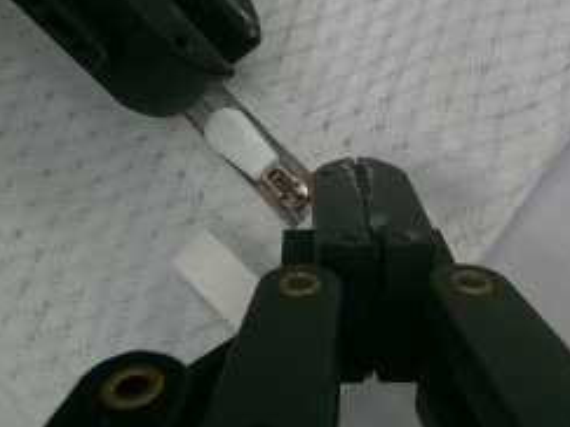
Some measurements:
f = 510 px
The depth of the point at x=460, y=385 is 6 cm.
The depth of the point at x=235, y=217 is 12 cm.
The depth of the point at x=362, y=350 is 7 cm.
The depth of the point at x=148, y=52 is 9 cm.
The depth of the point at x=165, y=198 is 13 cm.
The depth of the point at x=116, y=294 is 12 cm.
